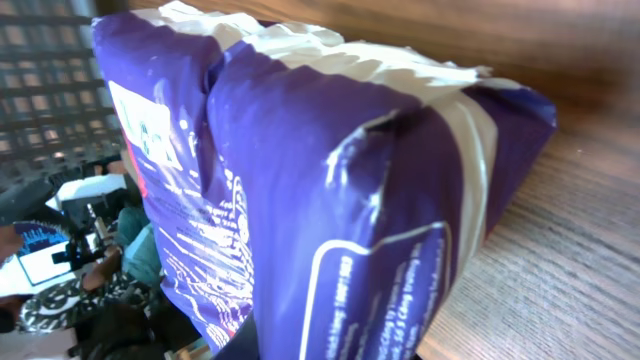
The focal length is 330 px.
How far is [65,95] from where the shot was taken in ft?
1.291

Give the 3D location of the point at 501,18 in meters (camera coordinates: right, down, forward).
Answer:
(0.064, -0.055, 0.111)

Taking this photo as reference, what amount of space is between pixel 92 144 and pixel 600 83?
0.515 meters

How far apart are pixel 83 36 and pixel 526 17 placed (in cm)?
47.0

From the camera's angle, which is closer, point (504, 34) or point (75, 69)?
point (504, 34)

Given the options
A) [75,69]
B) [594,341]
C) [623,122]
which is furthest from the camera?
[75,69]

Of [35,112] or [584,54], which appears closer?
[584,54]

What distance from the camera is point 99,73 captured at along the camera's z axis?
1.354ft

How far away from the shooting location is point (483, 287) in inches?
5.65

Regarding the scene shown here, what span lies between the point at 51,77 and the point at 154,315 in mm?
310

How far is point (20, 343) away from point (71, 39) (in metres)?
0.339

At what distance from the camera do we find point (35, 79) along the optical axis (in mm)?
369

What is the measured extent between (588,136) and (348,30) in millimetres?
110

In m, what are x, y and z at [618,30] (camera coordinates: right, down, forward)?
(0.085, -0.042, 0.091)

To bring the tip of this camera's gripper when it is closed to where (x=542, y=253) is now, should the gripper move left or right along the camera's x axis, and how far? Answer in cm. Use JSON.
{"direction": "right", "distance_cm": 8.5}

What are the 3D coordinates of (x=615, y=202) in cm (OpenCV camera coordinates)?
(9.4, 0.8, 10.1)

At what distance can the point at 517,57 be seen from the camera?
0.110m

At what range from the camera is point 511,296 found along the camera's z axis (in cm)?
13.4

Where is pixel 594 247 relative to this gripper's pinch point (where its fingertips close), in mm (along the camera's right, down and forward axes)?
(94, -12, 13)

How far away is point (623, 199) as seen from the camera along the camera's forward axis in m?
0.099

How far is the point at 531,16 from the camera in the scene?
104 millimetres

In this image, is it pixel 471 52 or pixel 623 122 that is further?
pixel 471 52

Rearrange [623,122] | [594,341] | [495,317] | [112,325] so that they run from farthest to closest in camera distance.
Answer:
[112,325] → [495,317] → [594,341] → [623,122]

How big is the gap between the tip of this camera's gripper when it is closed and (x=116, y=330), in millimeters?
373

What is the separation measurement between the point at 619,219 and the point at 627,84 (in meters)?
0.041

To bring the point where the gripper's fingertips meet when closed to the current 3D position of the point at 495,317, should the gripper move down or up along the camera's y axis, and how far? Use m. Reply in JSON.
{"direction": "down", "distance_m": 0.027}

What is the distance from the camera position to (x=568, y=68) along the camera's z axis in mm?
101
